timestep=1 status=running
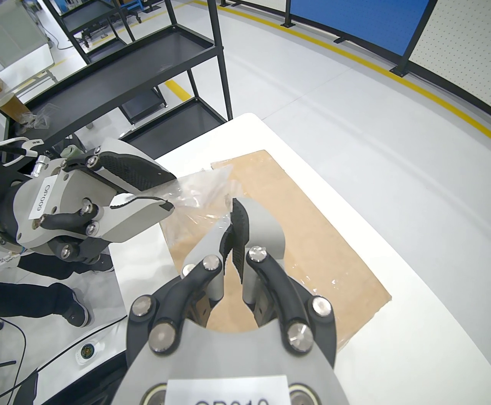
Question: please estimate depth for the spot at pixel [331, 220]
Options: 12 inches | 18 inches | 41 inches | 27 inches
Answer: 18 inches

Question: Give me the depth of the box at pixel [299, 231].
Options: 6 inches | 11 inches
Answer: 11 inches

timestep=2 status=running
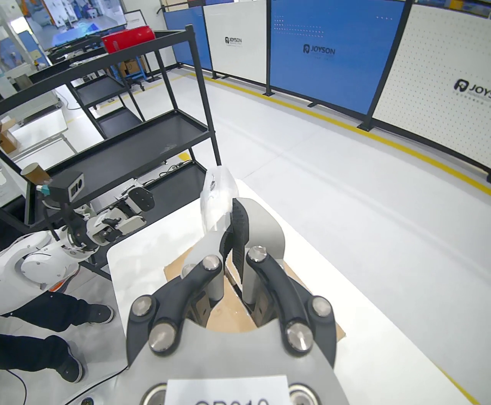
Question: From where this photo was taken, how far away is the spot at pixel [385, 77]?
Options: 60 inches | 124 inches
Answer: 60 inches

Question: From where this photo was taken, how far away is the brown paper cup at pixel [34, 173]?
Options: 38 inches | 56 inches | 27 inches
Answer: 27 inches

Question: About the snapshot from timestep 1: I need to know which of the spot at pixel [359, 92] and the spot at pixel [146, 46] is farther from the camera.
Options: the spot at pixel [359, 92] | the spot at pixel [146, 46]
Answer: the spot at pixel [359, 92]

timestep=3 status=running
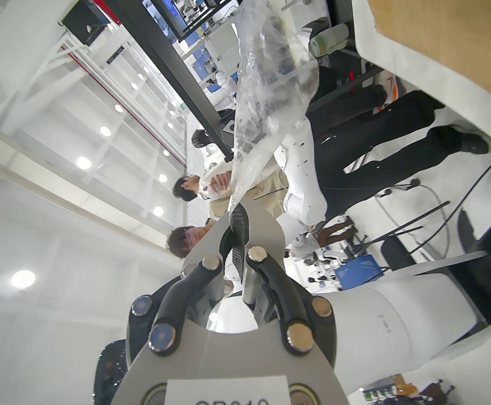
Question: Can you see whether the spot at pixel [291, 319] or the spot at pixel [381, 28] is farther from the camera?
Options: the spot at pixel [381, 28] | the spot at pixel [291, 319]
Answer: the spot at pixel [381, 28]

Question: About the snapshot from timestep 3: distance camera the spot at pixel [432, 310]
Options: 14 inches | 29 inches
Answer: 14 inches

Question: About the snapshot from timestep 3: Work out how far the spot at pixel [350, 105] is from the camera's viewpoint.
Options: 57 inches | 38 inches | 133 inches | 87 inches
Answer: 38 inches

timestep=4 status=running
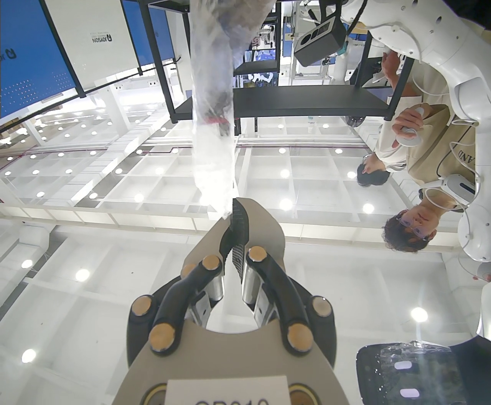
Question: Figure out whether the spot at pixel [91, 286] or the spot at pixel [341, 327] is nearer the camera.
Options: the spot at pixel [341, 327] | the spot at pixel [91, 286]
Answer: the spot at pixel [341, 327]

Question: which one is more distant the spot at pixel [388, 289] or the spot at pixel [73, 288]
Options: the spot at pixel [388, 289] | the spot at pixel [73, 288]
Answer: the spot at pixel [73, 288]

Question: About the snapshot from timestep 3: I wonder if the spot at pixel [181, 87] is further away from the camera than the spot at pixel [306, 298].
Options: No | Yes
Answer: Yes

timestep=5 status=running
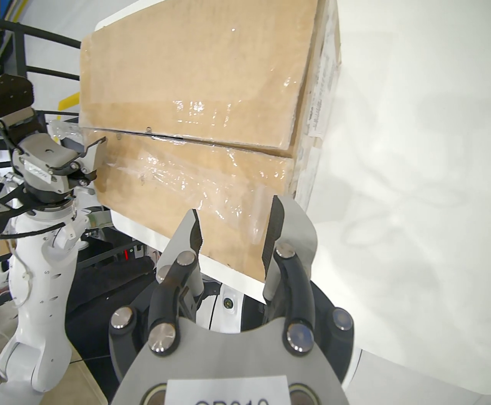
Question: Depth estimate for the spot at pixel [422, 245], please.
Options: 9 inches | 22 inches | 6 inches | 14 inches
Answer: 9 inches

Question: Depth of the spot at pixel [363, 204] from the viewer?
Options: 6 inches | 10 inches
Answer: 10 inches

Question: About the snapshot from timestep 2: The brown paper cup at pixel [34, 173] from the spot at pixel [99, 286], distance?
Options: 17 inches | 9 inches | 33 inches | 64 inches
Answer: 33 inches

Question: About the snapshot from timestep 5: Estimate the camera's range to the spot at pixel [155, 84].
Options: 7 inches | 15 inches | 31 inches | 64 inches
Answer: 7 inches

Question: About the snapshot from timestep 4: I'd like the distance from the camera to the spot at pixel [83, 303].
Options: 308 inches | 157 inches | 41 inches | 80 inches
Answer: 157 inches

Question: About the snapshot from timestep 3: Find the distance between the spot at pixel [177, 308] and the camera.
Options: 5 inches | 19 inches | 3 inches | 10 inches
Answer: 3 inches

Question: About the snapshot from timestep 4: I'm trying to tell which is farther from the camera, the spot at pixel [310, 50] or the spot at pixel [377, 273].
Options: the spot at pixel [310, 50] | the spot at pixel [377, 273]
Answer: the spot at pixel [377, 273]

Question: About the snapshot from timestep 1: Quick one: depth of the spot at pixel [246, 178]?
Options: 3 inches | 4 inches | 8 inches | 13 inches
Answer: 13 inches

